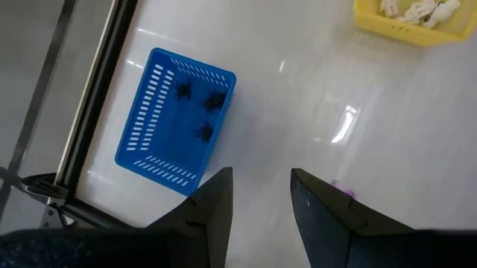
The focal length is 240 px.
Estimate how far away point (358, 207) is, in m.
0.069
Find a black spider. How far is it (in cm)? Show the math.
Location: (212, 103)
Edges: (206, 111), (221, 92)
Apparent span = sqrt((221 - 206)^2 + (111 - 92)^2) = 24 px
Physical span ≈ 3.2 cm
Depth = focal length * physical span / apparent span = 240 * 3.2 / 24 = 32.0 cm
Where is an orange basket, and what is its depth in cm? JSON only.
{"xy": [452, 30], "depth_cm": 24.9}
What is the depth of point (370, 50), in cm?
29.6
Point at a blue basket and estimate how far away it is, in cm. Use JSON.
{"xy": [182, 99], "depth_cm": 33.7}
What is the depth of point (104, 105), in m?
0.368
